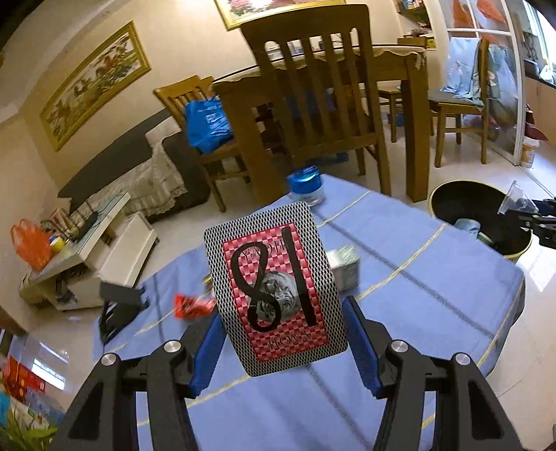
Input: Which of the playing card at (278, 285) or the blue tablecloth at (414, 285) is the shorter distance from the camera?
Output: the playing card
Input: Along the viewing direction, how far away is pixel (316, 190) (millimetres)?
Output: 412 millimetres
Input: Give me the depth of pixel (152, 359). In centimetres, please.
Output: 6 centimetres
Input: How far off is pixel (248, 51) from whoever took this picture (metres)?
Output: 1.67 metres
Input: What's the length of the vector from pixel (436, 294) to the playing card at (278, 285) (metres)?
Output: 0.22 metres
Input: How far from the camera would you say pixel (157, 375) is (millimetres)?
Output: 54 millimetres
